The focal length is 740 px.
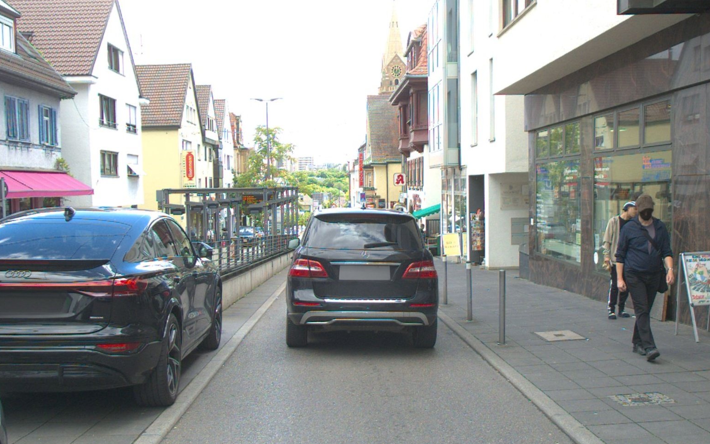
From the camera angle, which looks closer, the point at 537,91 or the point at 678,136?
the point at 678,136

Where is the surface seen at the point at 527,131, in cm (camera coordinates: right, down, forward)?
(422, -211, 1811)

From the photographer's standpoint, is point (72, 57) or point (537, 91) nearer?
point (537, 91)

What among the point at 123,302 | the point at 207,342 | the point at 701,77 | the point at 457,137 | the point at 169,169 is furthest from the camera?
the point at 169,169

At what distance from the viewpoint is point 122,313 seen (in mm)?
5479

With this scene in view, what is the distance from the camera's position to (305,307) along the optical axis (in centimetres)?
854

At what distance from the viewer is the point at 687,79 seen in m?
9.94

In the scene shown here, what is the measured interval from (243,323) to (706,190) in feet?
22.5

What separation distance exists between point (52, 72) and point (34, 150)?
14.2 ft

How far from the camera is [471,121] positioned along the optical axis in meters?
26.1

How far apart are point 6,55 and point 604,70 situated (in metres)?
22.0

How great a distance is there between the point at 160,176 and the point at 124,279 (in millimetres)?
51773

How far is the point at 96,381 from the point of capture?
539cm

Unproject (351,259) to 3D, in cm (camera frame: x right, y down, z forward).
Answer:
(-4, 40, 843)

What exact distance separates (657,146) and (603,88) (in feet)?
6.98

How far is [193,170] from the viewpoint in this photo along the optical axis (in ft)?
184

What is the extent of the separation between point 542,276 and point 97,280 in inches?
531

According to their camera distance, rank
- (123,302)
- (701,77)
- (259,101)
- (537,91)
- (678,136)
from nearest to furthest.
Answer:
(123,302) → (701,77) → (678,136) → (537,91) → (259,101)

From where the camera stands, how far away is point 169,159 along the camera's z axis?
5549 cm

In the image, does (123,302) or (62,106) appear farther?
(62,106)

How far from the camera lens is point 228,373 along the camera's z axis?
779 cm

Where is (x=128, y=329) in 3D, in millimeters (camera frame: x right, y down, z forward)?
(-1699, 769, 5574)

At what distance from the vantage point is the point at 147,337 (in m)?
5.57
